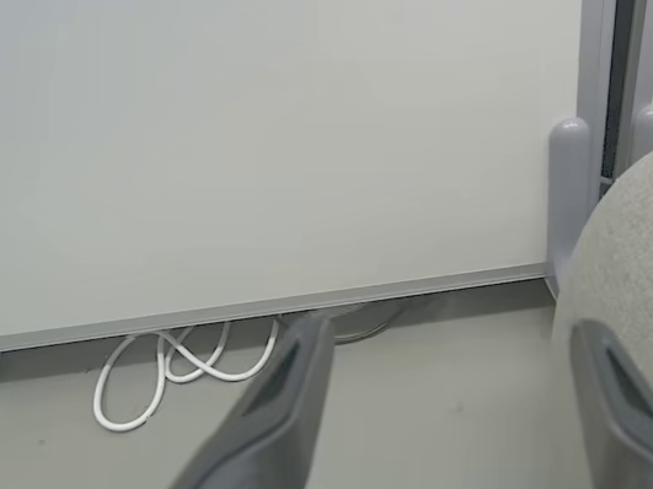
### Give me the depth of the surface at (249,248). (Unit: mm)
~631 mm

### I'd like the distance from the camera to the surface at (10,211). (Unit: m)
~0.620 m

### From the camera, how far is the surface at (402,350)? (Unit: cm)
~67.5 cm

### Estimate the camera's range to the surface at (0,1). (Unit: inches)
~20.4 in

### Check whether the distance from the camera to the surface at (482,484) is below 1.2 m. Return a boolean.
True

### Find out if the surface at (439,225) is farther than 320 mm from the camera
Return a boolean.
True

